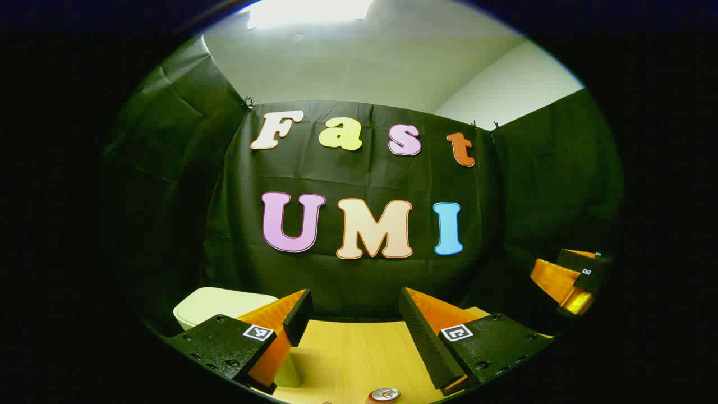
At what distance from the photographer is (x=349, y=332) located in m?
0.49

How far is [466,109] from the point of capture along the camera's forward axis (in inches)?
48.82

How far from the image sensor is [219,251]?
0.71 metres

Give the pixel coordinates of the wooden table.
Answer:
(348,353)

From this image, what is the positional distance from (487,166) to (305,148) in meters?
1.01

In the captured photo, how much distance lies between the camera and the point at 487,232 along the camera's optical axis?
0.72 meters

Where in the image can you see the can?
[384, 395]

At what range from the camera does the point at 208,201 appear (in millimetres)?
698

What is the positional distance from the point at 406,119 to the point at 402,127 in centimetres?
8.4

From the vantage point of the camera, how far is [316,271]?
72.7cm

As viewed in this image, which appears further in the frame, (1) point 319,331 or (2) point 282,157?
(2) point 282,157

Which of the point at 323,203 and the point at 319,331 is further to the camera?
the point at 323,203

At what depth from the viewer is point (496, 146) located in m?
0.82

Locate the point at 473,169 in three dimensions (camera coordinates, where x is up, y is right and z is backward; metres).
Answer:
(0.215, 0.638, -0.822)

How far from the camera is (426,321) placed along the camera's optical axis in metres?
0.08

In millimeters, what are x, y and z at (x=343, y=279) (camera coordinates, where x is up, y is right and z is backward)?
(-386, -68, -728)

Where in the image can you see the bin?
[216, 306]

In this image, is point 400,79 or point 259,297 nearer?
point 259,297

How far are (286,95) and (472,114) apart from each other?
2.18 meters

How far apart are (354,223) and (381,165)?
346 millimetres
